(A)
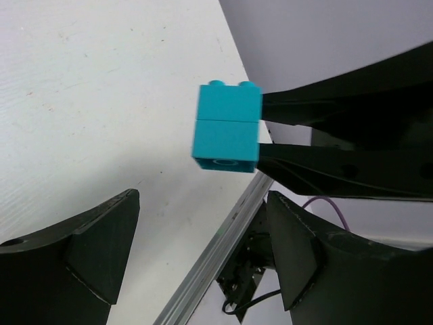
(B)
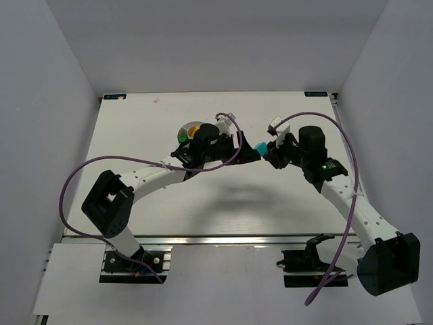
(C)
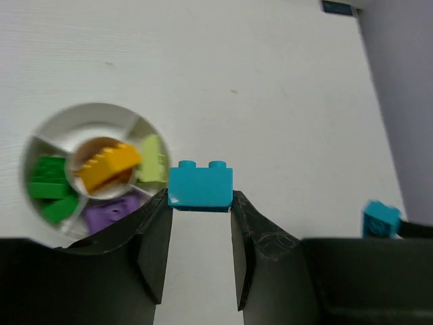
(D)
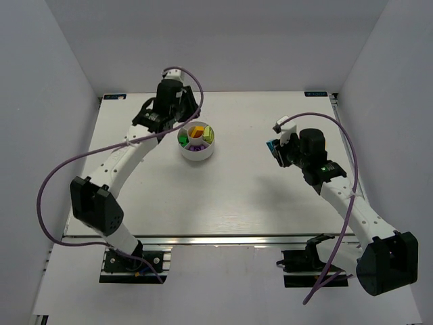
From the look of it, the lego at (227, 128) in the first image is 133 mm from the camera.
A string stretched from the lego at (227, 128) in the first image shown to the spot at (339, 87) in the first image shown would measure 71 mm.
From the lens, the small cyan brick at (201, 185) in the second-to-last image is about 131 mm away.
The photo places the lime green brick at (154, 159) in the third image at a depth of 272 mm.
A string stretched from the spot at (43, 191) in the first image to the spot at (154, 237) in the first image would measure 147 mm.
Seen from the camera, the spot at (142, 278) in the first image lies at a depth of 331 mm.
